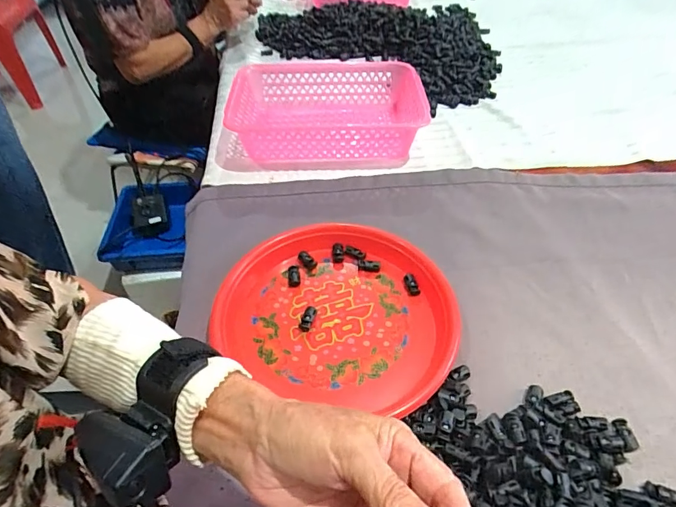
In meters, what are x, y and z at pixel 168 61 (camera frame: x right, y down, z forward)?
(-0.382, -0.431, 0.954)

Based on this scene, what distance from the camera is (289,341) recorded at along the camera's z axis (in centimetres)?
45.6

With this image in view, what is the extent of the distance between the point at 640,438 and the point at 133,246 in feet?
3.220

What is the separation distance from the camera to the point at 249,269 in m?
0.499

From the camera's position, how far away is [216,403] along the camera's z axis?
252mm

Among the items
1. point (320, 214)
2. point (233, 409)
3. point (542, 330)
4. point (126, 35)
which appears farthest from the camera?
point (126, 35)

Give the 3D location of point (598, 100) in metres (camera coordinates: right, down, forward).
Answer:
(0.500, -0.294, 0.812)

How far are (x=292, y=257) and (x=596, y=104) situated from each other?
2.208 ft

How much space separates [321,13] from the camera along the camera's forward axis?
1055mm

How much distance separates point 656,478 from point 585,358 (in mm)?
116

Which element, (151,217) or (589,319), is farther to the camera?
(151,217)

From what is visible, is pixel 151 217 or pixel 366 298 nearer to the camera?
pixel 366 298

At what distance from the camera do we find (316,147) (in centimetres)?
65.8

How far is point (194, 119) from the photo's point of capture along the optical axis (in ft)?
3.362

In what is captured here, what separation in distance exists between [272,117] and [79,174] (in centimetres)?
172.2

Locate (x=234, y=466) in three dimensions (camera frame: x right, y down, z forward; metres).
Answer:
(-0.057, 0.118, 0.235)

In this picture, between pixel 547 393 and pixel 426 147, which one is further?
pixel 426 147

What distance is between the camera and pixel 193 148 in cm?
108.9

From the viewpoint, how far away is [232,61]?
95.8 centimetres

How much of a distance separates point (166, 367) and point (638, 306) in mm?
510

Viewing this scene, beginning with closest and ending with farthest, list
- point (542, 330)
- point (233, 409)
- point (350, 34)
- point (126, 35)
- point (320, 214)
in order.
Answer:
point (233, 409)
point (542, 330)
point (320, 214)
point (126, 35)
point (350, 34)

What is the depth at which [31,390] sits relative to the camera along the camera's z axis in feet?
0.918

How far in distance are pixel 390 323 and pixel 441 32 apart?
73.6 cm
